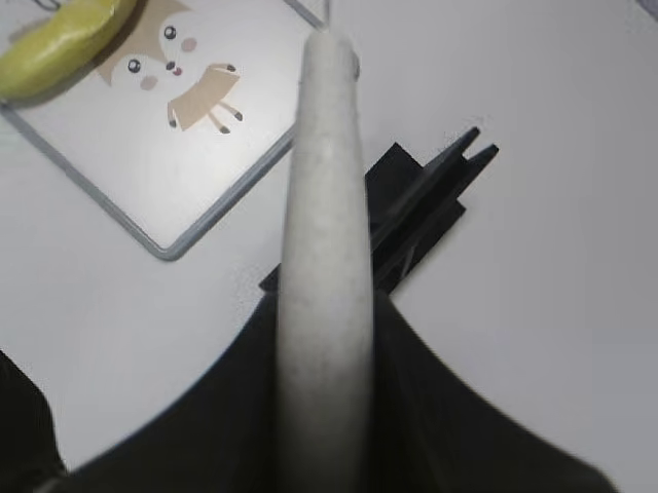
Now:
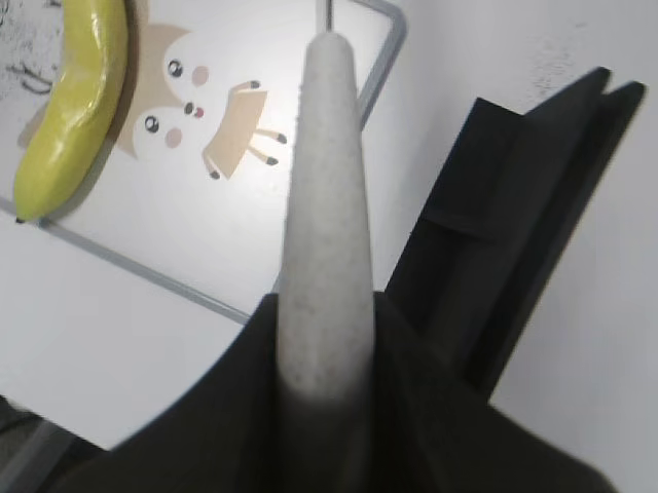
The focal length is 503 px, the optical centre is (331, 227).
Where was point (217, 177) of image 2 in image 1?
[174, 126]
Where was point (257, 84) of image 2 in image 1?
[233, 68]
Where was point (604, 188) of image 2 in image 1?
[460, 235]
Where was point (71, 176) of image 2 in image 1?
[49, 78]
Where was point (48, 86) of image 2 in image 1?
[55, 6]
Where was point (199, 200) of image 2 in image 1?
[151, 139]
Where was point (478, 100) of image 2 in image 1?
[395, 144]
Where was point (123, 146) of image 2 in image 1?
[103, 72]
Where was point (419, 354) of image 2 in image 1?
on the gripper
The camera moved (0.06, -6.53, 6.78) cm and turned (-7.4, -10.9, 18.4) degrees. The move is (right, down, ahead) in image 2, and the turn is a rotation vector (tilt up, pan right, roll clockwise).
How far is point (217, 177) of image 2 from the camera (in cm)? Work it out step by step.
Match in image 1: (174, 126)
Lens distortion: small
Corrected for the turn = (174, 126) rotated by (7.4, 10.9, -18.4) degrees = (237, 103)
Shift in y = 103 - 177 = -74 px
Pixels from centre = 103 - 227 = -124 px
Depth = (focal length * move down - pixels from centre * move ahead) / shift = (503 * (-6.53) - (-124) * 6.78) / (-74) = (-3284.59 - (-840.72)) / (-74) = -2443.87 / (-74) = 33.0 cm
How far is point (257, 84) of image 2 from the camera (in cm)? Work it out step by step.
Match in image 1: (233, 68)
Lens distortion: small
Corrected for the turn = (233, 68) rotated by (7.4, 10.9, -18.4) degrees = (270, 25)
Shift in y = 25 - 84 = -59 px
Pixels from centre = 25 - 227 = -202 px
Depth = (focal length * move down - pixels from centre * move ahead) / shift = (503 * (-6.53) - (-202) * 6.78) / (-59) = (-3284.59 - (-1369.56)) / (-59) = -1915.03 / (-59) = 32.5 cm
